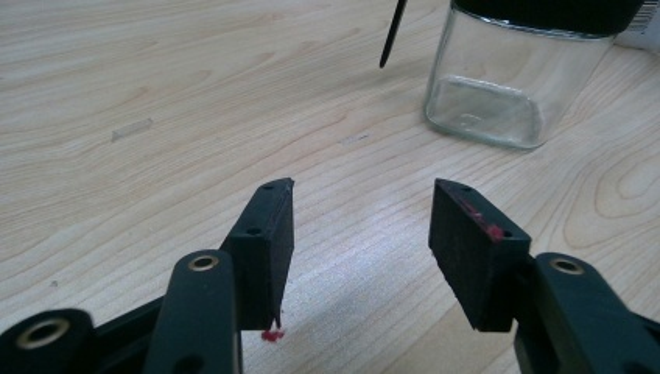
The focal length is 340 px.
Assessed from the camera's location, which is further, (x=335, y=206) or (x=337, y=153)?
(x=337, y=153)

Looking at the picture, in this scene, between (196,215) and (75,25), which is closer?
(196,215)

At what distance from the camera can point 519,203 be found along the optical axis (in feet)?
0.535

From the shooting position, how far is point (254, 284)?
7.3cm

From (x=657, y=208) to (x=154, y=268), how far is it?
0.233 m

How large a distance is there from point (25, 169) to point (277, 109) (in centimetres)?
13.1

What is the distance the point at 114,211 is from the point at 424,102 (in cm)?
17.3

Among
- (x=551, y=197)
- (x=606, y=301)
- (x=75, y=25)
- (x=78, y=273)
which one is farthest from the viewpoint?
(x=75, y=25)

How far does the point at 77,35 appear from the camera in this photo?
0.260 m

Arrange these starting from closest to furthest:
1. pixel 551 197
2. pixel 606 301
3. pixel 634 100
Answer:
pixel 606 301, pixel 551 197, pixel 634 100

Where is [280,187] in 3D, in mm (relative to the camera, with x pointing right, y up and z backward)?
(-13, 0, -93)

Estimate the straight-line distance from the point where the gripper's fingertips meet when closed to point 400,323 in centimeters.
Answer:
4.7

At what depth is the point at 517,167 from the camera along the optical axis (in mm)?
181

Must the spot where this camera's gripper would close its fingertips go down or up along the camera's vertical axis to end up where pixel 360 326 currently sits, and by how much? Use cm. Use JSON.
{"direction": "down", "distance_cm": 4.4}

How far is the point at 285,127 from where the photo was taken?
19.5 cm

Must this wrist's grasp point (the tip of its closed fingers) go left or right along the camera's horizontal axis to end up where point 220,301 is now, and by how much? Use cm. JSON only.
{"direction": "left", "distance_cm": 2.9}

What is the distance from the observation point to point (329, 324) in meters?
0.121

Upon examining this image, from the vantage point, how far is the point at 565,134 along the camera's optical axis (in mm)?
201

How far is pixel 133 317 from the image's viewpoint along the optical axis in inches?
2.43

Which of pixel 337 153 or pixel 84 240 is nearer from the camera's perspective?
pixel 84 240

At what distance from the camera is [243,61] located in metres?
0.244

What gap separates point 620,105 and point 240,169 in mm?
252

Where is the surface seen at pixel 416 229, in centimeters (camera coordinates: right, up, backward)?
(3.9, -1.9, -15.0)

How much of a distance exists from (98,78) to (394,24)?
0.633 feet

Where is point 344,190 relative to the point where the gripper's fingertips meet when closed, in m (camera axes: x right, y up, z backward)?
(-0.003, 0.005, -0.052)

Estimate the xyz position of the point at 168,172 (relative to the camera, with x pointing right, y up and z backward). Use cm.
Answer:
(-8.0, 0.7, -16.8)

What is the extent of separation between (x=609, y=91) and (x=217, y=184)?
273 mm
